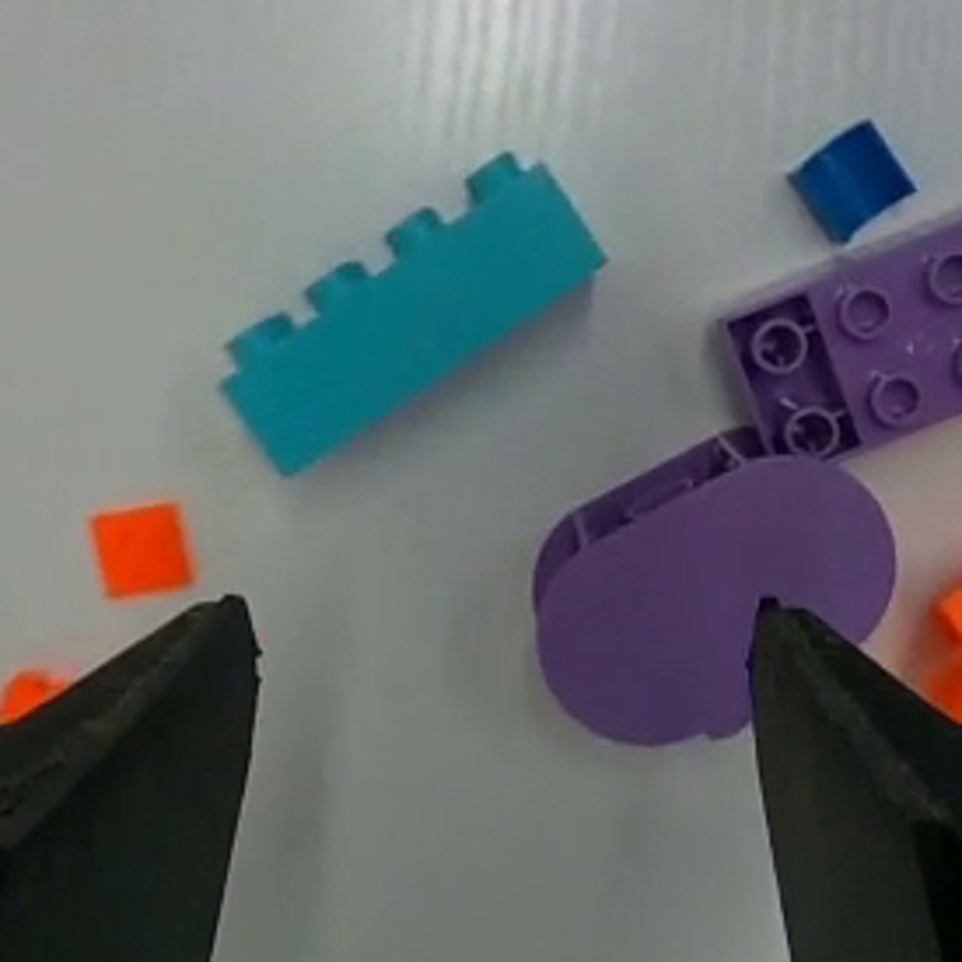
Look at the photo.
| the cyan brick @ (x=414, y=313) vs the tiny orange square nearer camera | cyan brick |
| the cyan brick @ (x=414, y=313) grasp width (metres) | 0.02 |
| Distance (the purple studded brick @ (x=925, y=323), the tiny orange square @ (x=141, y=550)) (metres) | 0.15 |
